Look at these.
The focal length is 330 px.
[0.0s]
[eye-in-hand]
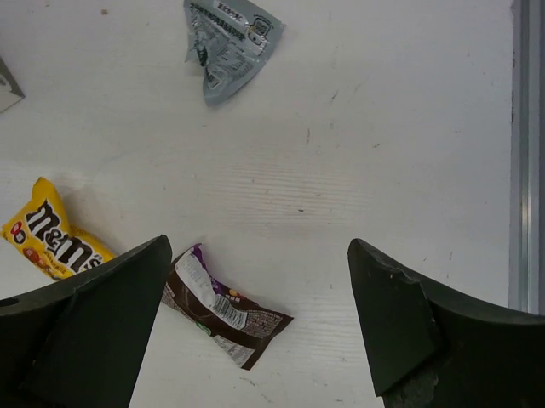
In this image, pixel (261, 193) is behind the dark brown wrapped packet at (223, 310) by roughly 4 centimetres.
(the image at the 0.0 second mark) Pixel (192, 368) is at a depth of 30 centimetres.
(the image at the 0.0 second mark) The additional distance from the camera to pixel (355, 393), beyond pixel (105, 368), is 20 centimetres.
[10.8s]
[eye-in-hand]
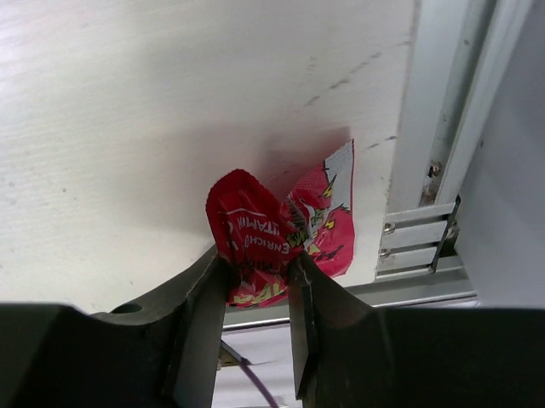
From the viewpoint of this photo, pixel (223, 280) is 11 centimetres away.
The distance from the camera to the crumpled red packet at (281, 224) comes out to 12 centimetres.
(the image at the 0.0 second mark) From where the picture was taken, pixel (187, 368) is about 30 centimetres away.
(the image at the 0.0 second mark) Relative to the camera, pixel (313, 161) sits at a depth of 30 centimetres.
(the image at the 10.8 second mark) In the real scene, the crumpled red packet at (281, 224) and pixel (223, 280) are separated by 3 centimetres, point to point.
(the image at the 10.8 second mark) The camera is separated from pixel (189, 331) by 7 centimetres.
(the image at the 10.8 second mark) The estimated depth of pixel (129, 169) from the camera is 11 centimetres.
